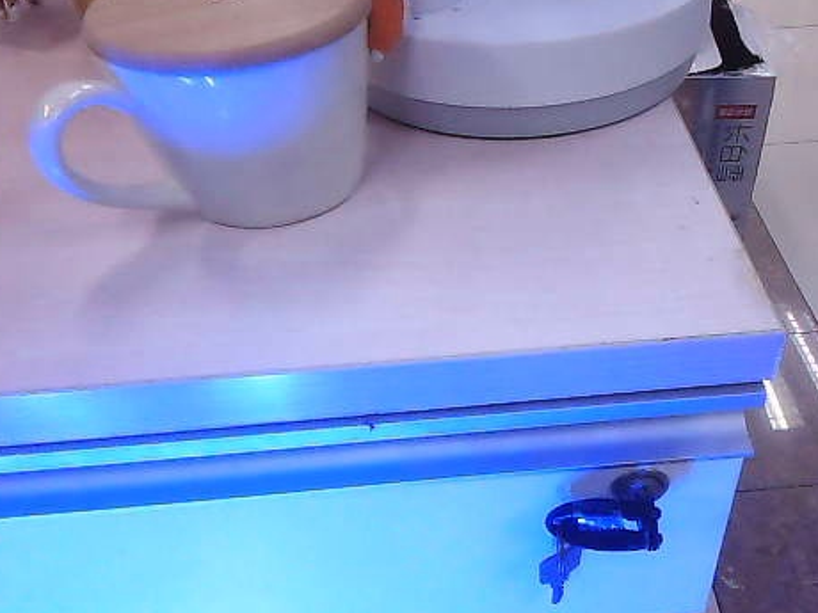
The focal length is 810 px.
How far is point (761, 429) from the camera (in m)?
1.246
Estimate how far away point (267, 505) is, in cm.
31.0
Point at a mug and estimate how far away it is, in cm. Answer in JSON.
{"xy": [258, 144], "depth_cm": 30.0}
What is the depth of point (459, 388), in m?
0.285
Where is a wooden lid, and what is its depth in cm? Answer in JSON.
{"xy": [239, 7], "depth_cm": 29.5}
